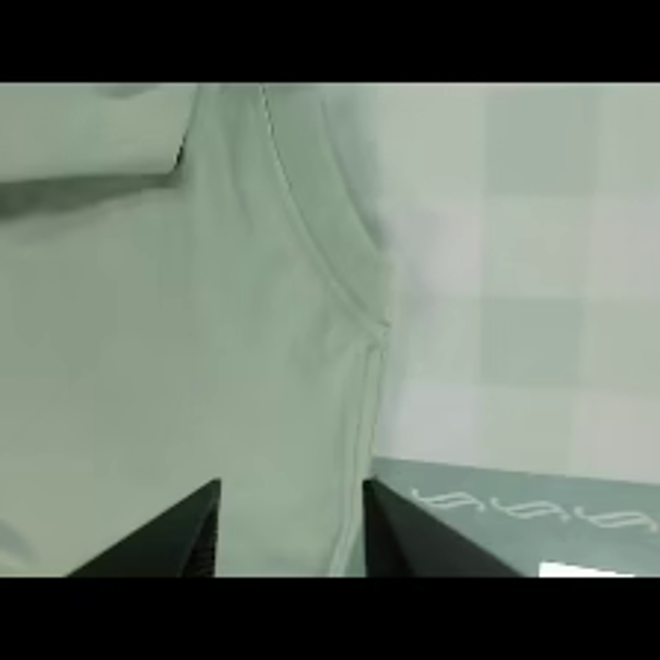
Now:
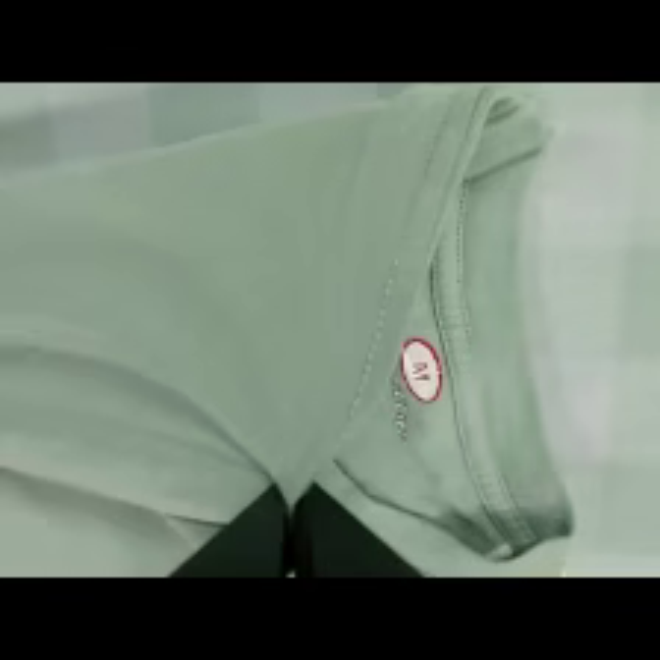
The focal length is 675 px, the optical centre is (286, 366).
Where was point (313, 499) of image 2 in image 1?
on the gripper
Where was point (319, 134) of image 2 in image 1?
out of view
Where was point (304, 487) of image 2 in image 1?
moved
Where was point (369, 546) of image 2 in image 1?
on the gripper
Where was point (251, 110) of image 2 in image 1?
out of view
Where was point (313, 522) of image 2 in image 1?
on the gripper
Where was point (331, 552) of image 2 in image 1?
on the gripper
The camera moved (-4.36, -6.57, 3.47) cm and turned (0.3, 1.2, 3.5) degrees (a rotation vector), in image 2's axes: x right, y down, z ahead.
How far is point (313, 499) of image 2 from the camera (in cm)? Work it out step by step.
Same point in image 1: it moves with the camera, so can't triangulate
Depth: about 17.7 cm
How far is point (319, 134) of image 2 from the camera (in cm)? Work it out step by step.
Same point in image 1: out of view, so can't triangulate
Depth: about 23.0 cm
